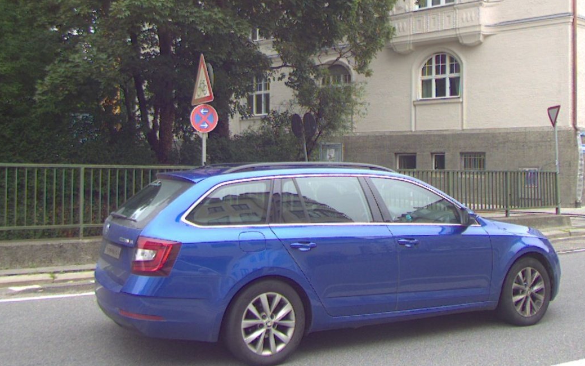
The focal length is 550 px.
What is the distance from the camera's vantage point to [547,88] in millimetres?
20883

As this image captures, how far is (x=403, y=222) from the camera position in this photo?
4766 mm

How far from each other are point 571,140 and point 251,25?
14.9 metres

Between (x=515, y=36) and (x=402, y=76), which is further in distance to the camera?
(x=402, y=76)

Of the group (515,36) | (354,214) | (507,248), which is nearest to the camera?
(354,214)

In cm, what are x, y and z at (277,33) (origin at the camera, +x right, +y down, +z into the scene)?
(-48, -440, 1677)

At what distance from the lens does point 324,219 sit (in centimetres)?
456

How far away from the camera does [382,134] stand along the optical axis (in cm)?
2457

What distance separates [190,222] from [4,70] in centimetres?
1174

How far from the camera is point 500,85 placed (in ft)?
71.5

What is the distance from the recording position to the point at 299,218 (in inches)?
166

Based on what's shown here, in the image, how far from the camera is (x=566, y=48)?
20.6m

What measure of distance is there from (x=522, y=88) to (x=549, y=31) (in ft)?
7.09

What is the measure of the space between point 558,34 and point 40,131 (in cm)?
1789

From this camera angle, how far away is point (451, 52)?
2304 centimetres

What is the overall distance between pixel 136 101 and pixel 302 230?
13.7 m

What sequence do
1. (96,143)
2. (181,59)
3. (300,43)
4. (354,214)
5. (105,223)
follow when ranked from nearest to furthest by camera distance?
(105,223) < (354,214) < (300,43) < (96,143) < (181,59)

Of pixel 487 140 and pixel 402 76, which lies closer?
pixel 487 140

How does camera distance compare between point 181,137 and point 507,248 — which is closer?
point 507,248

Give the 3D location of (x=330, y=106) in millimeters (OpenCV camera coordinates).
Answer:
(1092, -2142, 16169)

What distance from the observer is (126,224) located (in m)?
3.78

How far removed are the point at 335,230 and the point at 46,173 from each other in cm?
1059

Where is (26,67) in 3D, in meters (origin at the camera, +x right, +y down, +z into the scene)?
(-6.37, -2.64, 12.72)
